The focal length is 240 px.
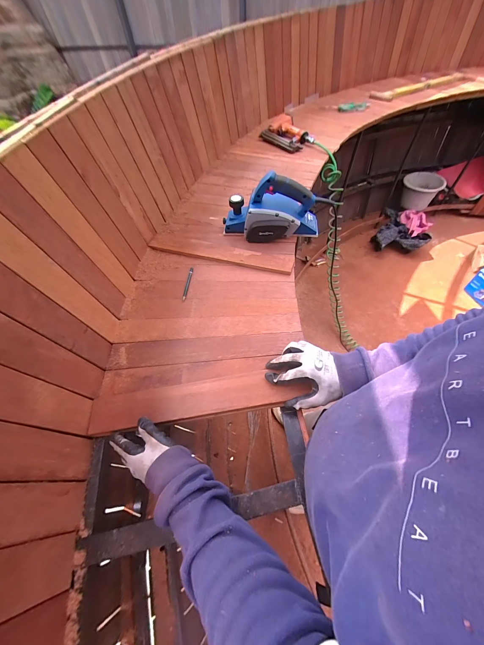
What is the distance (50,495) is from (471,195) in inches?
105.52

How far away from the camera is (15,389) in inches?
13.32

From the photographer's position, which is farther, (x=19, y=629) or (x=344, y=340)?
(x=344, y=340)

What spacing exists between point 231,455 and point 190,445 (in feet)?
1.085

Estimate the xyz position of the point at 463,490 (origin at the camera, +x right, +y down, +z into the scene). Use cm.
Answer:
(12.8, 9.7, 14.1)

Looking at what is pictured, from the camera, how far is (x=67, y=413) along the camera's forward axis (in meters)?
0.410

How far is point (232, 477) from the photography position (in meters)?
1.099

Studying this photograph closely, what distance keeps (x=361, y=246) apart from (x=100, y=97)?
5.931 ft

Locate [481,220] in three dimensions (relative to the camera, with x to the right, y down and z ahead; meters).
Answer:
(1.773, -0.754, 1.809)

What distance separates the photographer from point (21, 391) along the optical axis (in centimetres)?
34.5

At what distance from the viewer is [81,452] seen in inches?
16.39

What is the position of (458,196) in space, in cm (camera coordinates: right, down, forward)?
(156.9, -91.1, 176.6)

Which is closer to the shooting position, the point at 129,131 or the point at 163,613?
the point at 163,613

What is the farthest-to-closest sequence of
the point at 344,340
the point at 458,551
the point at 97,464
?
1. the point at 344,340
2. the point at 97,464
3. the point at 458,551

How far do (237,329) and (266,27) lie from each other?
1.546 metres

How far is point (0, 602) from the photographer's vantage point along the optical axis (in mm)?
268

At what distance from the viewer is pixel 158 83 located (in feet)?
2.343

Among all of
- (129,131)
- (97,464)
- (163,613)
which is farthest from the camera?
(129,131)

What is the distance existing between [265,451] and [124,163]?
3.913 ft

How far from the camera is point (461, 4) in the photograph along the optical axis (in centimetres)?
117.6

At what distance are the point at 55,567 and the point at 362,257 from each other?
2026mm

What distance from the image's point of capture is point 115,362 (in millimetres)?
523

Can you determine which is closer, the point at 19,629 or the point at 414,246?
the point at 19,629
